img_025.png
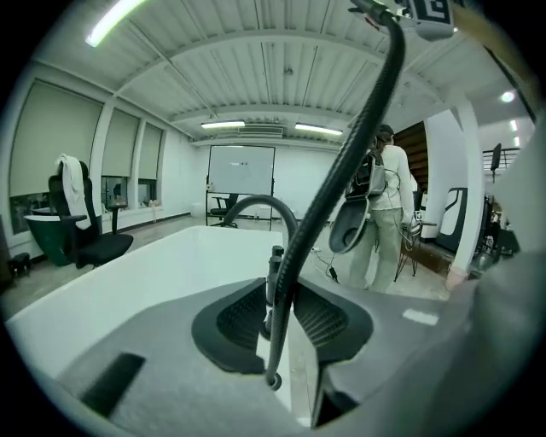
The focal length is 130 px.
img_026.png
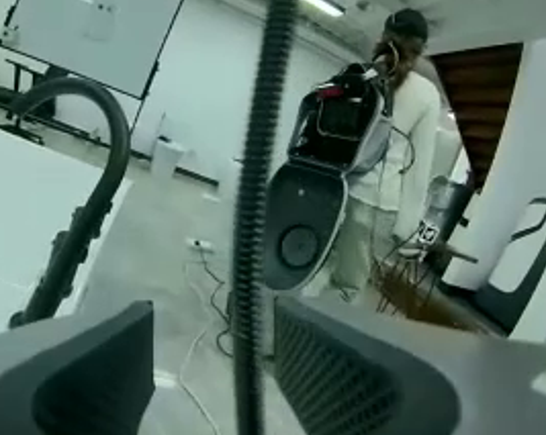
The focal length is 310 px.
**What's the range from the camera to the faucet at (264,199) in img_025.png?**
0.29 meters.

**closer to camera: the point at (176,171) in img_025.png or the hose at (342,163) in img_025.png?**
The hose at (342,163) in img_025.png.

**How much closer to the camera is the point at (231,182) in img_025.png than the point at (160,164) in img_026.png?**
1.41 meters.

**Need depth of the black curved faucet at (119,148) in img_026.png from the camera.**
0.32 meters.

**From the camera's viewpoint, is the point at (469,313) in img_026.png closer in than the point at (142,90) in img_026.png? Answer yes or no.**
No.

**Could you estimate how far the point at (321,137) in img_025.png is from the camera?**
3.77 meters.

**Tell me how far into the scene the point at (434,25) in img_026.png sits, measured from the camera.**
3.07 meters.

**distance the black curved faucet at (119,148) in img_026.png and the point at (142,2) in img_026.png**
2.22 meters.

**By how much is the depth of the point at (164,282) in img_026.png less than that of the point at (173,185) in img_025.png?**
1.58 meters.

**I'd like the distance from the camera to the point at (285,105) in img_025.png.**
2.33 meters.

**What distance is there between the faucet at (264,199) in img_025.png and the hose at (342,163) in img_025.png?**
0.22 meters.

